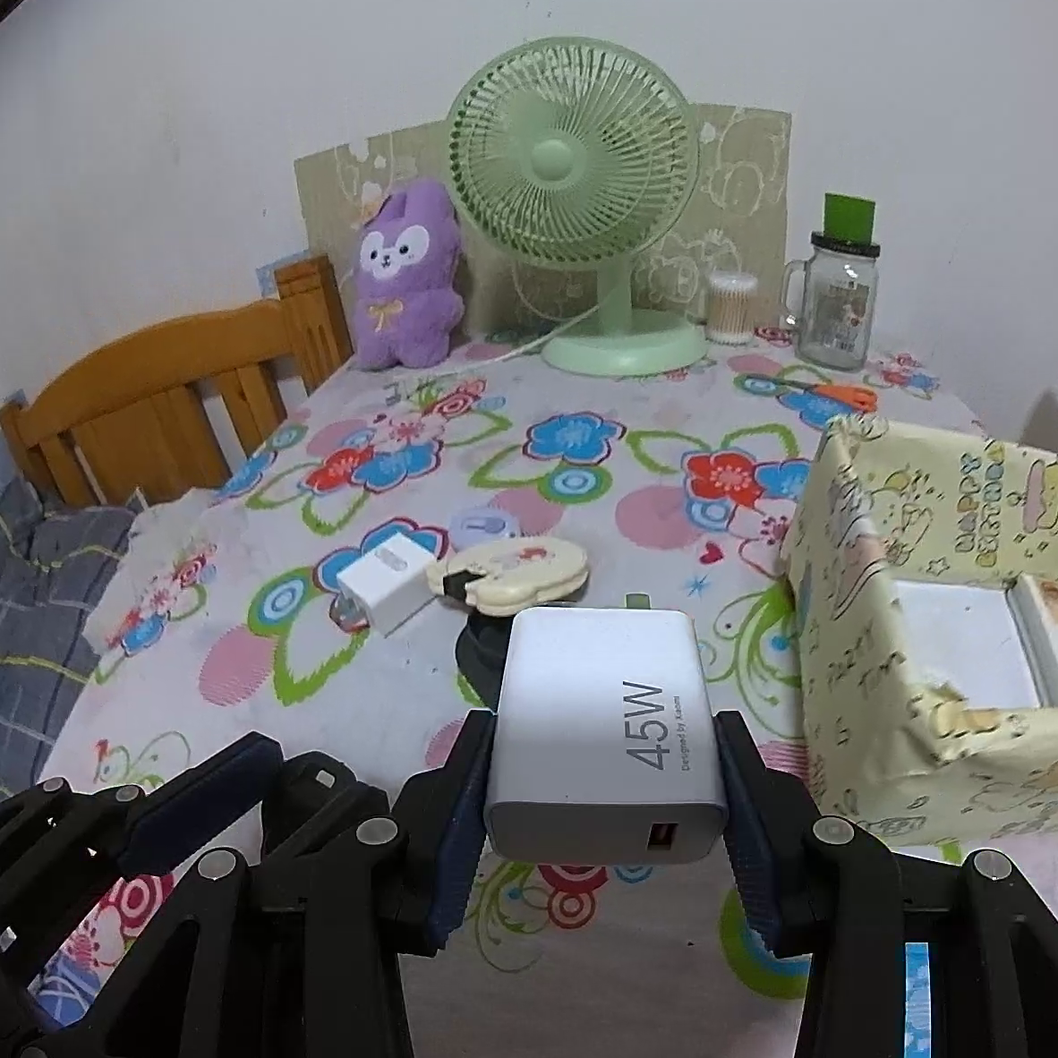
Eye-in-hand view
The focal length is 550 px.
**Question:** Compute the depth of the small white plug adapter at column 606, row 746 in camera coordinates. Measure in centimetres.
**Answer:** 10.2 cm

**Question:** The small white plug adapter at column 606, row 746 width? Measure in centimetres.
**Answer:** 4.3 cm

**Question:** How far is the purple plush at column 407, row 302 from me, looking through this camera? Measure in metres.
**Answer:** 0.507 m

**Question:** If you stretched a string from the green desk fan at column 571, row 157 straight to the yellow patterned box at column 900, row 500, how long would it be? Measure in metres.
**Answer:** 0.337 m

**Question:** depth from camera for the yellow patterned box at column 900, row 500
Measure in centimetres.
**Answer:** 23.2 cm

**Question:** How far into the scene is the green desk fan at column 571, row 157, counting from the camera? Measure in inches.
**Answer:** 12.6 in

